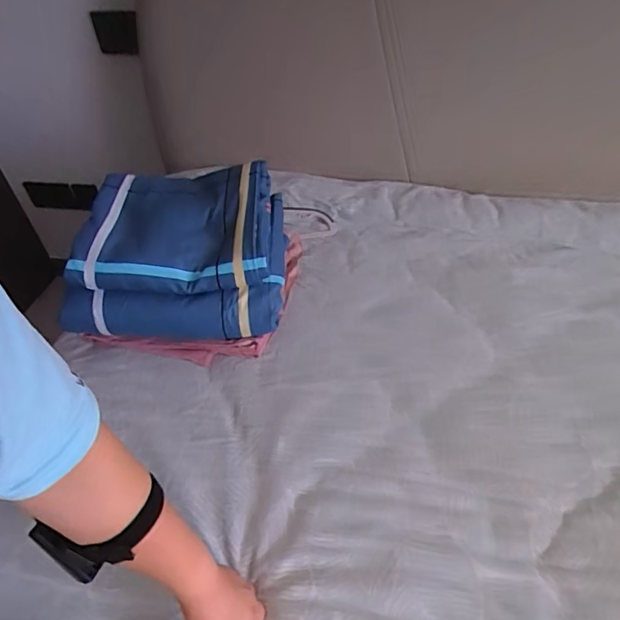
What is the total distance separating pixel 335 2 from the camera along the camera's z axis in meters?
0.463

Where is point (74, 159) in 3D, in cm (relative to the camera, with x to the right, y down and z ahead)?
(-71.3, -45.7, 144.7)

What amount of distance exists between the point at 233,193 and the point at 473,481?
1.881 ft

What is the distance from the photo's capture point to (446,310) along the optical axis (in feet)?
2.735

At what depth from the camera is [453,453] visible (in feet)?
2.084

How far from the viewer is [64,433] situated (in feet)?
1.107

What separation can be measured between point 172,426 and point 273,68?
598mm

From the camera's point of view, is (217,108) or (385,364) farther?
(217,108)

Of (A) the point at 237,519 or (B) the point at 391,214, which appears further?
(B) the point at 391,214

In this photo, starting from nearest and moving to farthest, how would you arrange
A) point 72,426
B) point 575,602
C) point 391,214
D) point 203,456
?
point 72,426, point 575,602, point 203,456, point 391,214

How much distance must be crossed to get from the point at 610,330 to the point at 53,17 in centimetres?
141.4

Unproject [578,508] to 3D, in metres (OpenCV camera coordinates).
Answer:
(0.327, 0.242, 0.581)

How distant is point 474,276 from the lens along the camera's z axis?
88.5cm

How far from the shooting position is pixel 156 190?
86.2 cm

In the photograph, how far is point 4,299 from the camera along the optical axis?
300 millimetres

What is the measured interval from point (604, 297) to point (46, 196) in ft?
5.187

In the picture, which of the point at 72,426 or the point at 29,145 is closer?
the point at 72,426

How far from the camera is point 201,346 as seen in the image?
0.780 meters

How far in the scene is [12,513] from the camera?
24.08 inches

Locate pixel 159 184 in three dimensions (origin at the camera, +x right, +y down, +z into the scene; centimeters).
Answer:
(-27.5, -23.0, 87.2)

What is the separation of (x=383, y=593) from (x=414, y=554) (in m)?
0.055

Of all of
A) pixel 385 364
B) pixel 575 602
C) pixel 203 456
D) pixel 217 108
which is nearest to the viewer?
pixel 575 602

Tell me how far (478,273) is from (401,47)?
1.413 ft
